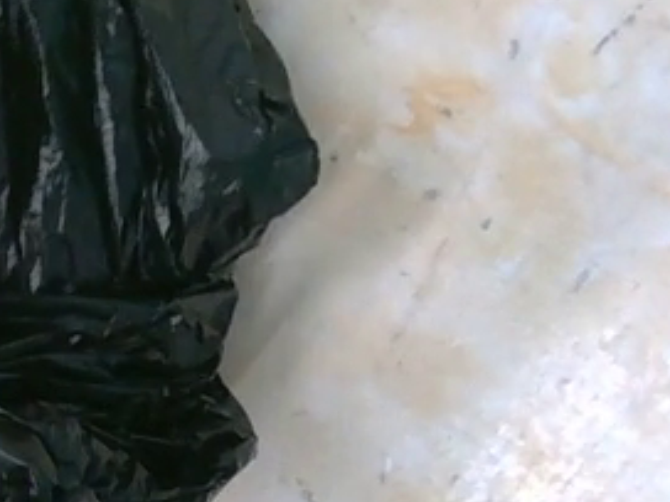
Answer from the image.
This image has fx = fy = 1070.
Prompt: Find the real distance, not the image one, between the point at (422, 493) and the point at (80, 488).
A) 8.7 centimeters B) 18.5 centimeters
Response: A) 8.7 centimeters

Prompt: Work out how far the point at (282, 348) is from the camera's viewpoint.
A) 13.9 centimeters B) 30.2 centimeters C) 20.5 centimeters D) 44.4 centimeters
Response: C) 20.5 centimeters

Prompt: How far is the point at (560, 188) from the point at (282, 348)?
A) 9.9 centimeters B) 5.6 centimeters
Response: B) 5.6 centimeters

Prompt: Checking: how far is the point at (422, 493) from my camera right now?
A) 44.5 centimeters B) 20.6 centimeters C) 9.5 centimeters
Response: B) 20.6 centimeters

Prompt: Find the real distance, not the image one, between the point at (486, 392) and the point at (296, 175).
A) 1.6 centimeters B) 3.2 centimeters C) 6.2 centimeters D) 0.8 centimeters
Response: C) 6.2 centimeters

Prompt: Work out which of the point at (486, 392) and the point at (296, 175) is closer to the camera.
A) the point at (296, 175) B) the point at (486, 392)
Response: A) the point at (296, 175)

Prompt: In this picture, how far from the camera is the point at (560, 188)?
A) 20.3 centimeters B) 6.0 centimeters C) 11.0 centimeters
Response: A) 20.3 centimeters

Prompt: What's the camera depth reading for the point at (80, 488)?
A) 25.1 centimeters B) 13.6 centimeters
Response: B) 13.6 centimeters

